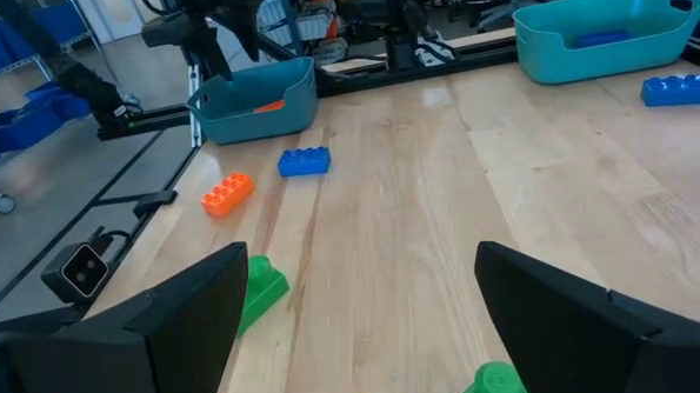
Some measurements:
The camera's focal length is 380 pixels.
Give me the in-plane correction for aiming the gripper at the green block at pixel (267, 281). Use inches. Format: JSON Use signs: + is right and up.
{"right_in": -2.3, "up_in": -5.0}
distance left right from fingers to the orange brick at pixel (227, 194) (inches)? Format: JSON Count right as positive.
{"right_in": -5.0}
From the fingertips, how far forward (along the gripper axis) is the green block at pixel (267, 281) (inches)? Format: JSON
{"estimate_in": 6.9}
